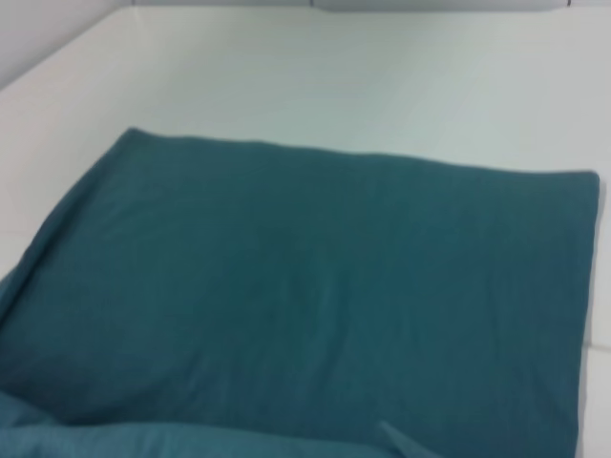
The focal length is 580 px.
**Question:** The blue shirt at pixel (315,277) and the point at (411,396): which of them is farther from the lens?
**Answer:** blue shirt at pixel (315,277)

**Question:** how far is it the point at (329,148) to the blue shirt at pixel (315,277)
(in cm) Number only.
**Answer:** 19.7

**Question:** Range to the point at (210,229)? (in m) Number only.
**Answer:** 0.556

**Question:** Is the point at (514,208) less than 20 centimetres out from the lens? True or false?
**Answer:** false

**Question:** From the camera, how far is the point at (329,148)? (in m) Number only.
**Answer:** 0.633

